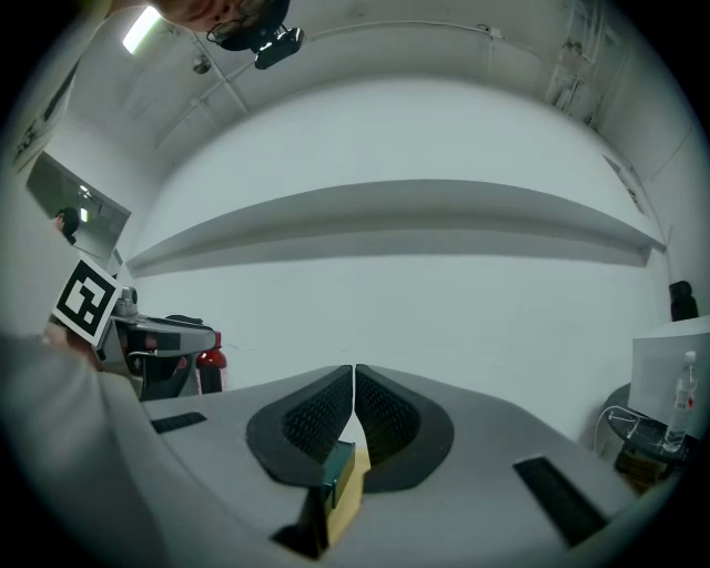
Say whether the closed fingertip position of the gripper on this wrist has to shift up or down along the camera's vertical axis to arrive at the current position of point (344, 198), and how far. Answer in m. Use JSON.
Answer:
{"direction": "up", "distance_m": 0.325}

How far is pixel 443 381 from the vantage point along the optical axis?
0.396 meters

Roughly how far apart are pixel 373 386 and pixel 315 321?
18.00 inches

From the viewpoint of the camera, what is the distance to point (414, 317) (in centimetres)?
46.4

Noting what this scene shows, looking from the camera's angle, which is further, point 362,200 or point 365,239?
point 365,239

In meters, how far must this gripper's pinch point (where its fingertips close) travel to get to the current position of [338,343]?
0.401

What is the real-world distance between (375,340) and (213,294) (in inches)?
29.90

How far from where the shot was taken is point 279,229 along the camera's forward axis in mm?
660

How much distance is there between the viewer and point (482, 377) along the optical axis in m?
0.372

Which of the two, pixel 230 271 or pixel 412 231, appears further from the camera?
pixel 230 271

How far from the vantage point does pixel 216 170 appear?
2.367 ft

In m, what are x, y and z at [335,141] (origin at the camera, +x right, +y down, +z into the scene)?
(-0.070, -0.546, 0.527)

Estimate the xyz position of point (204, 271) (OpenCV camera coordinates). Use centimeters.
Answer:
(-79.7, -6.6, 71.8)

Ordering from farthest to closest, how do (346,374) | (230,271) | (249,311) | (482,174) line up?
(230,271)
(249,311)
(482,174)
(346,374)

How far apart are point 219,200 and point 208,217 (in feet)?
0.319

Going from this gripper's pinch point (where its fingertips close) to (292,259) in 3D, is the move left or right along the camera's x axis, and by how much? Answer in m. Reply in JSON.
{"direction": "left", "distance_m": 0.226}

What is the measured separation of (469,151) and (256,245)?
897 mm

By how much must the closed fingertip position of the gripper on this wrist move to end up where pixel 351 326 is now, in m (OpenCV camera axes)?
(-0.002, 0.077, 0.387)

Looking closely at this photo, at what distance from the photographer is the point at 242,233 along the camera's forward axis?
695mm

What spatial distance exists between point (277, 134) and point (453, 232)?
98.4 cm

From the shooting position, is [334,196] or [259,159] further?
[259,159]

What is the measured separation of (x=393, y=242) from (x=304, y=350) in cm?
45.6

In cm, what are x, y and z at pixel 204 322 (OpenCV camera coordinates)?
(-70.5, 18.3, 62.6)

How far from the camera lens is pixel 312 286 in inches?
21.95

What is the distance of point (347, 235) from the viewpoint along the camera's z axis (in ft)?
1.926

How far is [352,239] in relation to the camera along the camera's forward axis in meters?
0.580

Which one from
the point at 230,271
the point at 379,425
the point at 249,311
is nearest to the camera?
the point at 379,425
